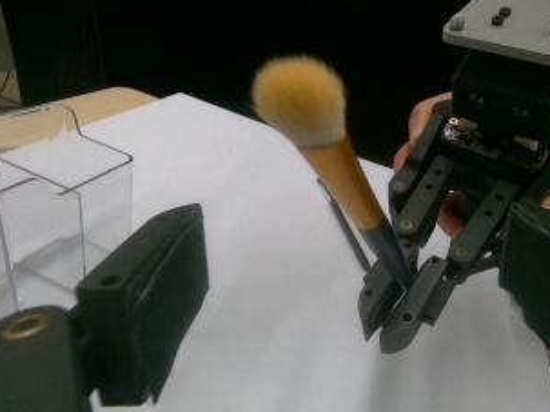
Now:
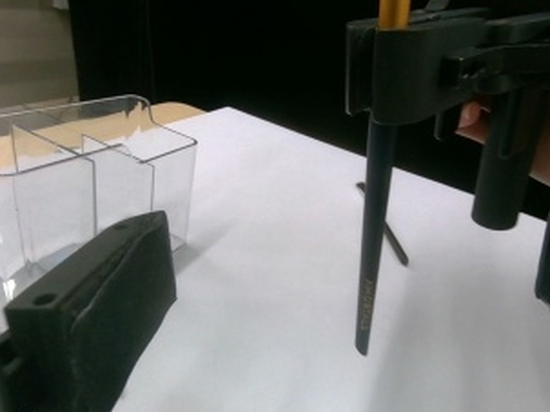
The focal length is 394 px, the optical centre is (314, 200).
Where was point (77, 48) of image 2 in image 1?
[11, 18]
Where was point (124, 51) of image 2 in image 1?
[67, 23]
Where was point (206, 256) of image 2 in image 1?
hidden
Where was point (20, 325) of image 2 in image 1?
on the gripper
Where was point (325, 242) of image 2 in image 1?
[283, 249]
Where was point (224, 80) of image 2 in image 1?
[180, 56]
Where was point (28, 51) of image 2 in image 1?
out of view
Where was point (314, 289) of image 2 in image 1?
[271, 306]
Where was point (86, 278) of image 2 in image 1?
on the gripper
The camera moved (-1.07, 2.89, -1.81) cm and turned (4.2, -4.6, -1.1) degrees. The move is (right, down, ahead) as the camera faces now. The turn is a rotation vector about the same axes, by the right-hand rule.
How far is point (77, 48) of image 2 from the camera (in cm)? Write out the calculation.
Same point in image 1: (11, 18)
Lens distortion: small
Corrected for the turn = (11, 18) rotated by (-4.2, 4.6, 1.1) degrees = (69, 56)
Parallax in x = 69 - 77 = -8 px, too small to triangulate
Depth ≈ 113.0 cm
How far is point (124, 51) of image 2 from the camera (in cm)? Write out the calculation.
Same point in image 1: (67, 23)
Lens distortion: small
Corrected for the turn = (67, 23) rotated by (-4.2, 4.6, 1.1) degrees = (118, 59)
Parallax in y = 59 - 51 = 8 px, too small to triangulate
Depth ≈ 119.8 cm
